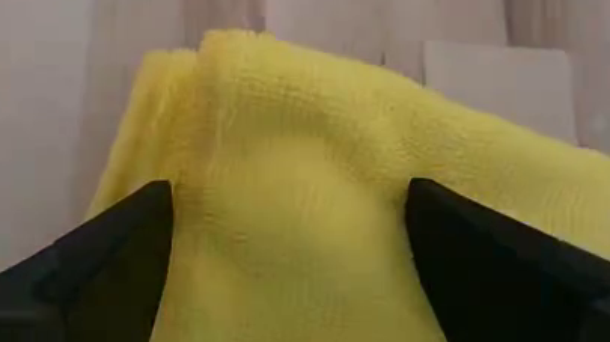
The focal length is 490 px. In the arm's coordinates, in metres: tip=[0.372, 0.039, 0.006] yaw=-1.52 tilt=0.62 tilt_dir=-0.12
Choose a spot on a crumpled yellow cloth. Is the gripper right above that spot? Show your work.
Crumpled yellow cloth: pixel (356, 195)
Going straight down, the gripper lands at: (296, 204)
Gap right in the image ≈ 0.014 m
Gap up in the image ≈ 0.002 m
Image right, in the arm's axes = (cos(yaw), sin(yaw)) = (cos(-1.52), sin(-1.52)) = (0.051, -0.999)
Image up, in the arm's axes = (-sin(yaw), cos(yaw)) = (0.999, 0.051)
Move = gap right × image right + gap up × image up = 0.014 × (0.051, -0.999) + 0.002 × (0.999, 0.051) = (0.003, -0.014) m
Goal = tip + move = (0.372, 0.039) + (0.003, -0.014) = (0.375, 0.025) m
Distance to move = √(0.003² + (-0.014)²) = 0.014 m
Lined up (within 0.02 m)? 0.014 < 0.02, so yes
